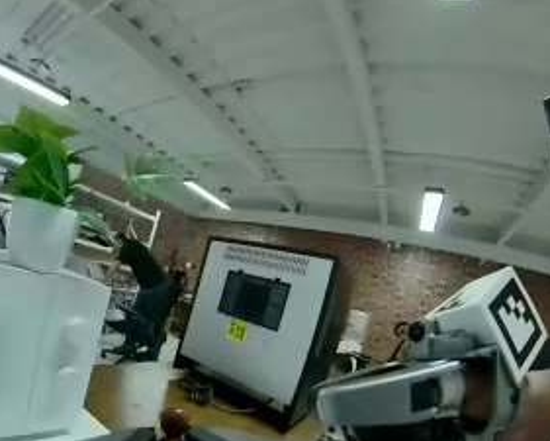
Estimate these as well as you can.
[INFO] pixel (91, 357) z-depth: 0.34 metres
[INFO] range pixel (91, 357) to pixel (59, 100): 2.91 metres
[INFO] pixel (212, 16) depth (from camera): 1.99 metres
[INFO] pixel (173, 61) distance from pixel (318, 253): 2.41 metres
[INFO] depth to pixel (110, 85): 2.80 metres
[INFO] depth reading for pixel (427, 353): 0.24 metres
